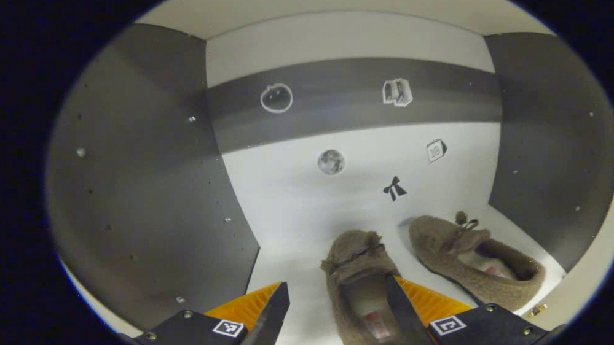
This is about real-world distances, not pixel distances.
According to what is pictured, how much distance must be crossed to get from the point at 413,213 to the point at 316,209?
0.614ft

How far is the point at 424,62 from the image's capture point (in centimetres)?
22.5

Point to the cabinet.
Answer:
(153, 209)

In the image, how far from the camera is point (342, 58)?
238 mm

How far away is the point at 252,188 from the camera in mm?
320

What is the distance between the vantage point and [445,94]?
0.241 metres

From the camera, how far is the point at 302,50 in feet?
0.775

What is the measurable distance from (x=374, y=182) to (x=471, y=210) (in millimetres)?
257

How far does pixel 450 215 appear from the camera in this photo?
0.321 metres

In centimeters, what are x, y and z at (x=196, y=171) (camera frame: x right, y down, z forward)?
(-13.9, -0.4, 21.8)

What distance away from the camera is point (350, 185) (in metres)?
0.311

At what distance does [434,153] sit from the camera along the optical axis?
0.282m

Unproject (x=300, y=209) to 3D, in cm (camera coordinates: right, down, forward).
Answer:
(-1.2, 7.1, 33.2)

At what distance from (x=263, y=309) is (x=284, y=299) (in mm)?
37

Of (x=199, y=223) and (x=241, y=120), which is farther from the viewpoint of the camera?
(x=241, y=120)

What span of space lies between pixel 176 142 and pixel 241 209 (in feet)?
0.596

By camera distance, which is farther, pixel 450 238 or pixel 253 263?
pixel 253 263

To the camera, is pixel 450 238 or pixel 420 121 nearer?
pixel 450 238
